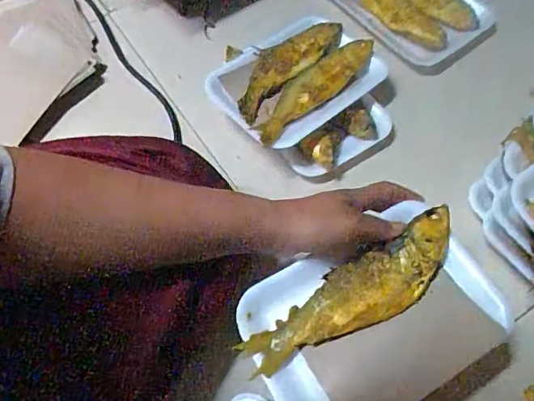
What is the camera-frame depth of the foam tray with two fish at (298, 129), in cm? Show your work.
Opposite edges: (256, 141), (375, 56)
Physical size parallel to the image plane ≈ 16.6 cm
Size in pixels = sqrt((375 - 256)^2 + (141 - 56)^2) = 146 px
Focal length ≈ 460 px
Distance = focal length * physical size / size in pixels = 460 * 16.6 / 146 = 52.3 cm
